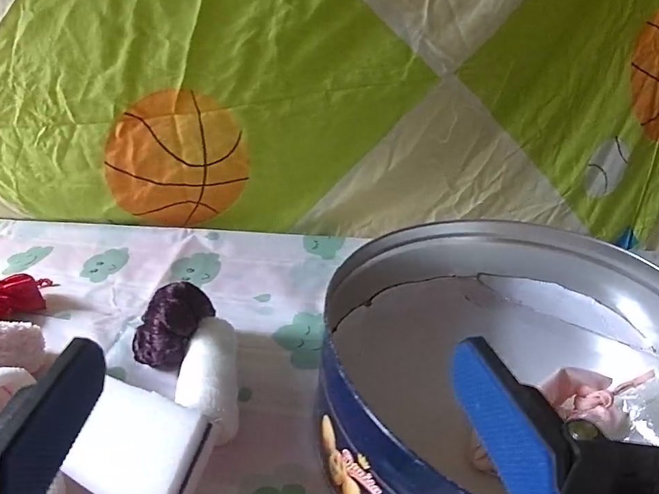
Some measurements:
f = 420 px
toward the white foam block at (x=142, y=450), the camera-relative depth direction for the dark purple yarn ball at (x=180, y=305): closer
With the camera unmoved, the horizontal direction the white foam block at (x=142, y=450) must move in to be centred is right.
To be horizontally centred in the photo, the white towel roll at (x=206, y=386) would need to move right.
